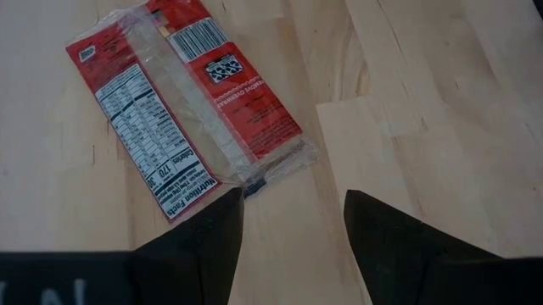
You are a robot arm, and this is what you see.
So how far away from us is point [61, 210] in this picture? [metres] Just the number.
0.176
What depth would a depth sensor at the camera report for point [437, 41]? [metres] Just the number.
0.210
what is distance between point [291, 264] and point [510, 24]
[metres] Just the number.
0.250
